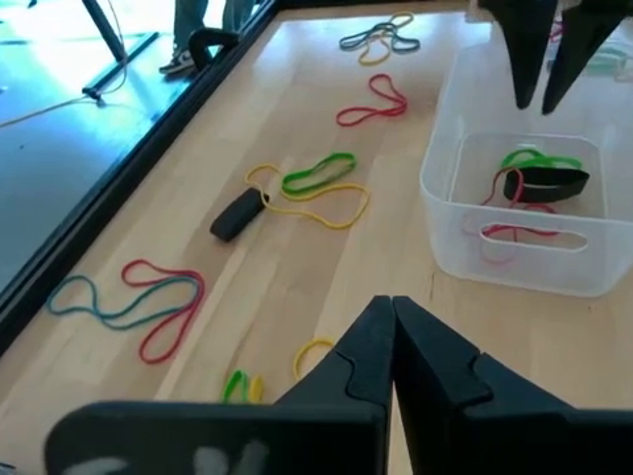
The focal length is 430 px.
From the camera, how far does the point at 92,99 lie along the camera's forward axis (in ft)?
8.99

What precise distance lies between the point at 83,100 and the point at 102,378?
9.600ft

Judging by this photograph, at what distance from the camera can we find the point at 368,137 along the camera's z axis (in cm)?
43.2

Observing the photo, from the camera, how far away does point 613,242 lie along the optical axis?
0.22 m

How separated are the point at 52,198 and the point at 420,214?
2203 mm

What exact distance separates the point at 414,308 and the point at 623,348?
0.747 ft

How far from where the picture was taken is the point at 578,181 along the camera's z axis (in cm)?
31.0

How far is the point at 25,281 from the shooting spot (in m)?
0.37

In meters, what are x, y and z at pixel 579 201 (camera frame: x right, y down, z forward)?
(0.208, -0.029, 0.325)

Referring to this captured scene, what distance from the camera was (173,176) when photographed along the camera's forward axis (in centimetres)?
45.5

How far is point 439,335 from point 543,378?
21.1 centimetres

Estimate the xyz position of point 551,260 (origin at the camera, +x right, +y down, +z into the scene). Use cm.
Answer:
(14.4, 1.4, 25.3)

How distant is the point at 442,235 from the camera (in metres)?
0.27

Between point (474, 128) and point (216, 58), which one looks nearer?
point (474, 128)

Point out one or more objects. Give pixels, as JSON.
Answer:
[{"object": "clear bin", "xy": [546, 224]}]

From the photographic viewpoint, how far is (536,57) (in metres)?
0.28

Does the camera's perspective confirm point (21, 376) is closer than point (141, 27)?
Yes

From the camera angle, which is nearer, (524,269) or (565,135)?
(524,269)
